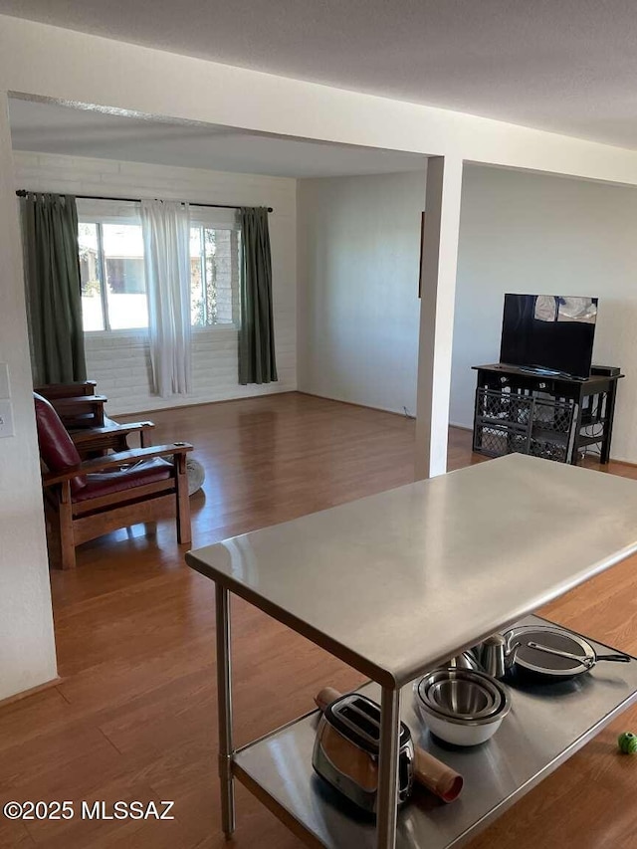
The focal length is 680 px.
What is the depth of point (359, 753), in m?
1.62
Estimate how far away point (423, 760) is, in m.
1.58
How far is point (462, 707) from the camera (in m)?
1.76
